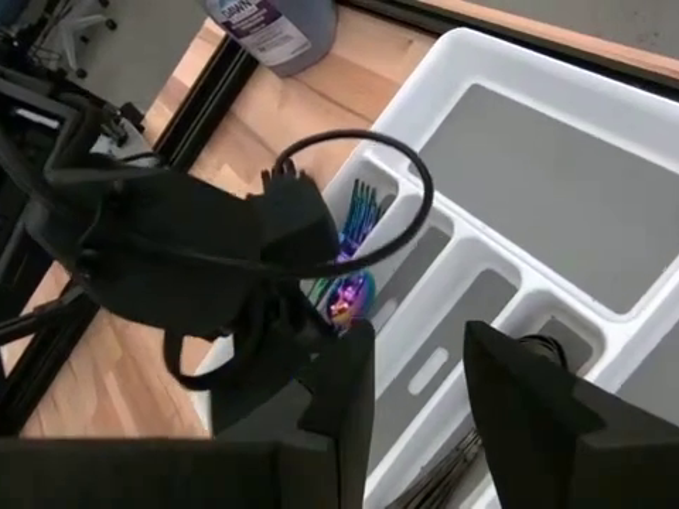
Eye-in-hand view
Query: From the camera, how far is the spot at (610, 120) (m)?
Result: 0.290 metres
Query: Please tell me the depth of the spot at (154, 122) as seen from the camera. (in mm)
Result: 696 millimetres
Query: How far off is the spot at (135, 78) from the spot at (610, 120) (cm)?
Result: 302.4 centimetres
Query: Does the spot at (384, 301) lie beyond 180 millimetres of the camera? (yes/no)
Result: yes
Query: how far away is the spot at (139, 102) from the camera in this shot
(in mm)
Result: 2666 millimetres
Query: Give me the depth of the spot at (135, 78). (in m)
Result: 2.803 metres
